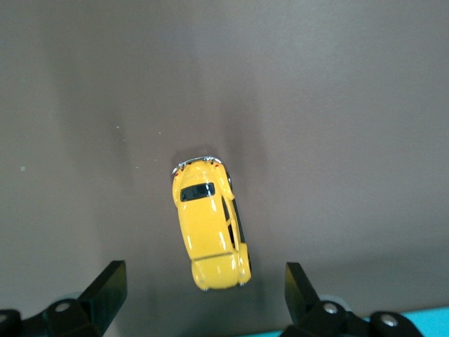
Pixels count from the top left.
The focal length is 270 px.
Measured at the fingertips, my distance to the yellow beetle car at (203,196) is 51 mm.
